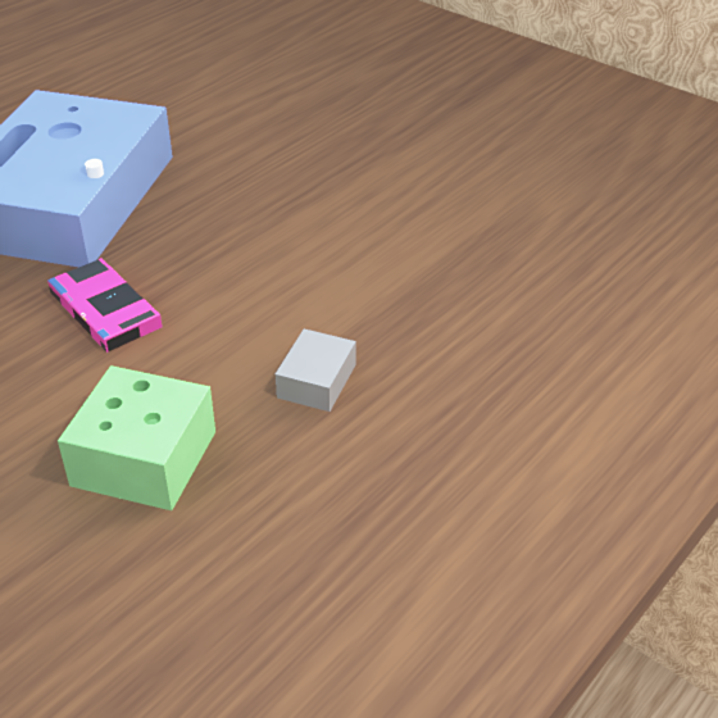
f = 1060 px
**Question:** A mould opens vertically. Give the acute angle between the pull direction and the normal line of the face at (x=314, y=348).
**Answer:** 0 degrees

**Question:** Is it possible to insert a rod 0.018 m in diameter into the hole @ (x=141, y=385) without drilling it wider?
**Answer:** Nope

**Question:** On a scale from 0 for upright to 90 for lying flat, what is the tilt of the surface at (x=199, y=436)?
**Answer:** 0 degrees

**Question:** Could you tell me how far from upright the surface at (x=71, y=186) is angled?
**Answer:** 90 degrees

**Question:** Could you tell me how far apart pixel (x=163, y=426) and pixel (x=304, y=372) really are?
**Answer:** 0.096 m

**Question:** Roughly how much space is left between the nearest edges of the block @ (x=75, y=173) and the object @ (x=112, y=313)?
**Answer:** 0.009 m

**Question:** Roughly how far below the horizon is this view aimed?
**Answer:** 42 degrees

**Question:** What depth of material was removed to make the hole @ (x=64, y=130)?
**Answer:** 0.005 m

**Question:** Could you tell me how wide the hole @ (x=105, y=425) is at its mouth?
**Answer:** 0.007 m

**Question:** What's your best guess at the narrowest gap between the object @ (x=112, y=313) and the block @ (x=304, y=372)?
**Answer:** 0.095 m

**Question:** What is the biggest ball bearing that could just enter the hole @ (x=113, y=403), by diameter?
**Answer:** 0.009 m

